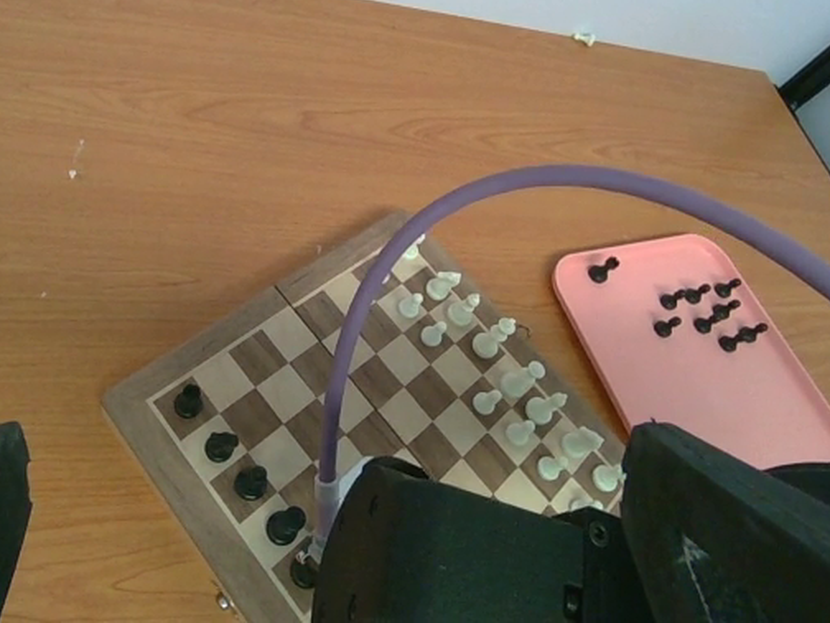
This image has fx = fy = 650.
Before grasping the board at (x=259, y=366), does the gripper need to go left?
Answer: yes
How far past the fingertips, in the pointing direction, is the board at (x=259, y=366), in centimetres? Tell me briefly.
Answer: Close to 28.6 cm.
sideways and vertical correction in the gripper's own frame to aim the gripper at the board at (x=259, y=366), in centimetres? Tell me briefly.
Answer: Go 4.5 cm to the left and 19.6 cm down.
